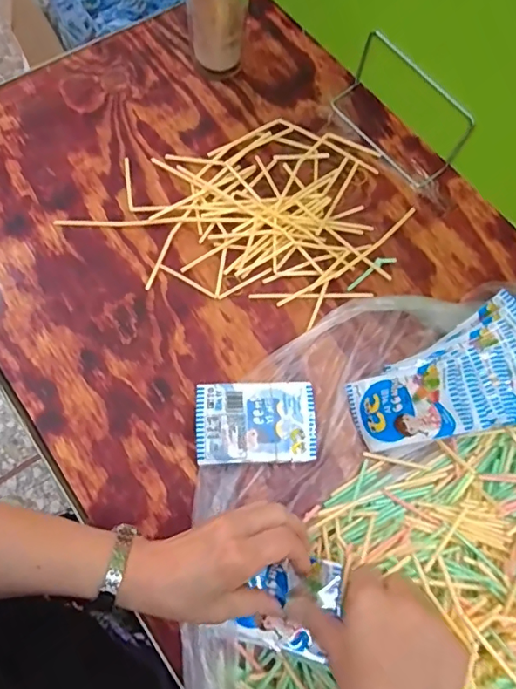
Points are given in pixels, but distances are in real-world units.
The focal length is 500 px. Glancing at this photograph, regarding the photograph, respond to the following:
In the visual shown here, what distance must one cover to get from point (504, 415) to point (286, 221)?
275 millimetres

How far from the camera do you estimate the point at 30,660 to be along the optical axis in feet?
1.14

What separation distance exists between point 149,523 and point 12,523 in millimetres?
121

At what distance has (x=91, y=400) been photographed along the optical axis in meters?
0.46

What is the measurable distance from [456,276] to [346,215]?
0.13m

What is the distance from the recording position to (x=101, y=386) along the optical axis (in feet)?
1.52

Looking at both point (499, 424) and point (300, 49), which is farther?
point (300, 49)

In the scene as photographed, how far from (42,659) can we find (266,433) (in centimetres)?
22.9

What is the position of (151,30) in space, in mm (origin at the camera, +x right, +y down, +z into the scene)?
(-125, -368, 581)

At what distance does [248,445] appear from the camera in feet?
1.41

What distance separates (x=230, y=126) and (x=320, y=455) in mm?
366

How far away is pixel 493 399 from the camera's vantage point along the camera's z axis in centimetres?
42.8

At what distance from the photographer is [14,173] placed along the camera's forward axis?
51.4cm

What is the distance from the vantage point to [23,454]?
1030mm

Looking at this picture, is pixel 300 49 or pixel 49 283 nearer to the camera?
pixel 49 283

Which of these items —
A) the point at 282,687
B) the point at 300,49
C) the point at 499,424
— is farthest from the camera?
the point at 300,49

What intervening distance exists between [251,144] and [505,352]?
337mm

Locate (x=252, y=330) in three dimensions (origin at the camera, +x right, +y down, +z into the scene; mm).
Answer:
(-6, -13, 488)

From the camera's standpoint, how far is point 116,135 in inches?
21.24

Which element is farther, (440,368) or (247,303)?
(247,303)

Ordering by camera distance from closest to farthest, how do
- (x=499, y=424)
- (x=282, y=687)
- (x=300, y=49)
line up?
(x=282, y=687), (x=499, y=424), (x=300, y=49)

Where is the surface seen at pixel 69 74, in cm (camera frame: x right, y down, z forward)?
(-21.4, -30.6, 56.2)

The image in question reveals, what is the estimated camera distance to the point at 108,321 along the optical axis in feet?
1.58
